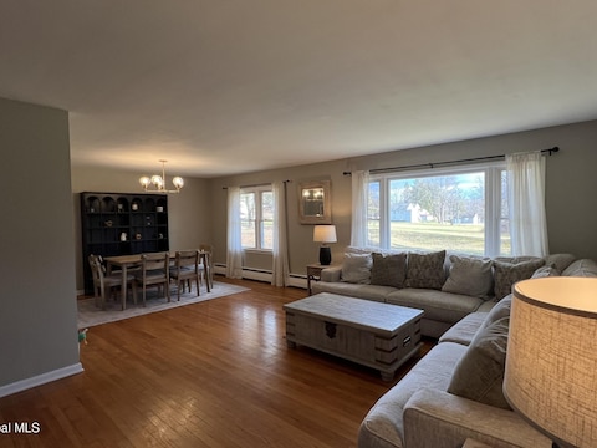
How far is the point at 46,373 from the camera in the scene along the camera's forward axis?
2945 millimetres

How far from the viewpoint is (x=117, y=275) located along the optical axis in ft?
17.6

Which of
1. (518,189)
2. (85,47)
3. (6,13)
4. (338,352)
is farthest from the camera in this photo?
(518,189)

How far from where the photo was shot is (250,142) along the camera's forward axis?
4.16 metres

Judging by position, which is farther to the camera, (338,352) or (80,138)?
(80,138)

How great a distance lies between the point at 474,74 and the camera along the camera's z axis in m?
2.08

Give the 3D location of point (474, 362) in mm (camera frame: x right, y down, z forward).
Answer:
(735, 577, 1294)

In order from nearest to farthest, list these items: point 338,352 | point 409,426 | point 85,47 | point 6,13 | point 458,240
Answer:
point 409,426
point 6,13
point 85,47
point 338,352
point 458,240

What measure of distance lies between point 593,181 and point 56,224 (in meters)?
5.13

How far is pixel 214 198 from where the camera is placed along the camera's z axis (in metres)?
8.03

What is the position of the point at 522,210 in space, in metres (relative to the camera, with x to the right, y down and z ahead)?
(2.57, -0.15, 3.49)

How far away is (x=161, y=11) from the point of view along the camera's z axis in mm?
1543

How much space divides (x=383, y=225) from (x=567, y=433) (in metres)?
4.50

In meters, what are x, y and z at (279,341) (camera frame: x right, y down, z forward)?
(-0.19, 1.28, 3.59)

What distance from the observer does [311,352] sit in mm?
3280

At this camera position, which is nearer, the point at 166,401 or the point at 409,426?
the point at 409,426

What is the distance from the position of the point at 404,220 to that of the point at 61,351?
4126mm

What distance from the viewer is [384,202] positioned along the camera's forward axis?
490 centimetres

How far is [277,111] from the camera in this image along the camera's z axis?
2923 millimetres

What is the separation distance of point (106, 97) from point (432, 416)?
2.99 m

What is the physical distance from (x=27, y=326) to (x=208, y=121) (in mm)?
2264

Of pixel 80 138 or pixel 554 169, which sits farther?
pixel 80 138

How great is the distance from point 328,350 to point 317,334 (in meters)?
0.19
